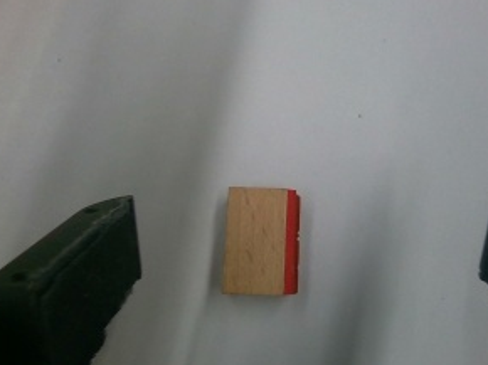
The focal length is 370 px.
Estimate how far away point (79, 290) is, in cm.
6.7
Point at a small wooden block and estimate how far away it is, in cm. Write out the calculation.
Location: (258, 241)
Opposite edges: (260, 295), (262, 189)
Size in the image = sqrt((262 - 260)**2 + (295 - 189)**2) = 106 px
Actual size ~ 3.5 cm
Depth = focal length * actual size / size in the image = 370 * 3.5 / 106 = 12.2 cm
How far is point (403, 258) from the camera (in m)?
0.14
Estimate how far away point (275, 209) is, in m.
0.12
